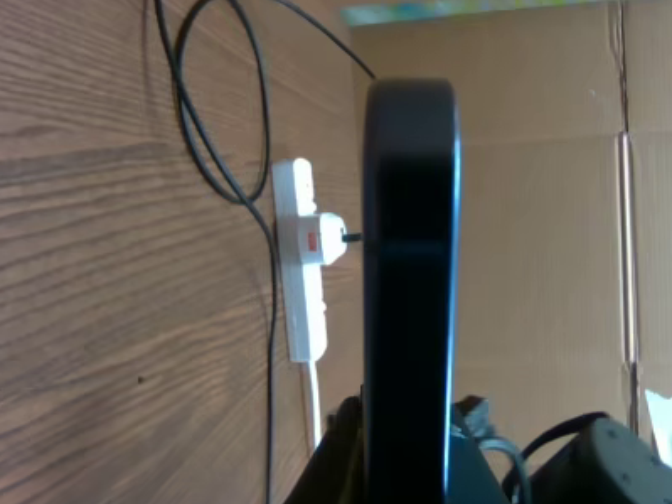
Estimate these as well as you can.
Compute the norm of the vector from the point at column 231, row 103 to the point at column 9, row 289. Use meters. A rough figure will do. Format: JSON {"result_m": 0.26}
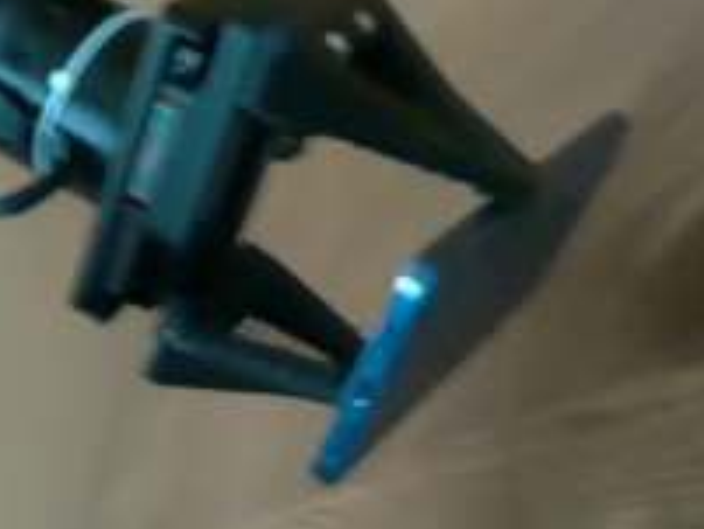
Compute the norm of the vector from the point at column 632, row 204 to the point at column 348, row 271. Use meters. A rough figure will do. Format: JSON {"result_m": 0.27}
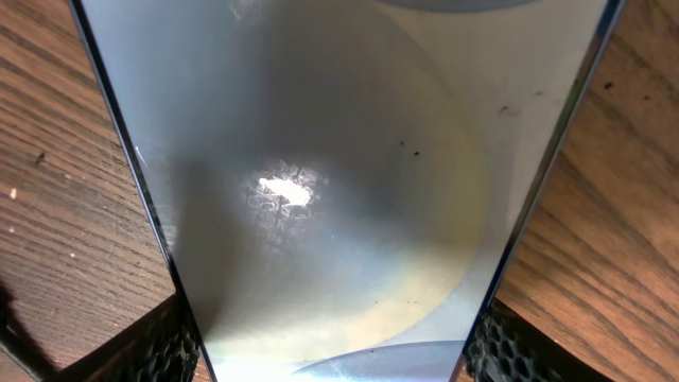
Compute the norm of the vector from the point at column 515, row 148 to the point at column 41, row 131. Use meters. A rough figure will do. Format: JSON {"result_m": 0.09}
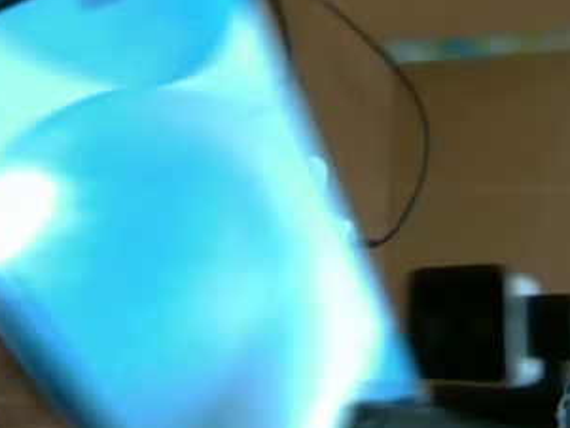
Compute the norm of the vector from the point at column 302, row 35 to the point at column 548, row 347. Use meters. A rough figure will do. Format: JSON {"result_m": 0.48}
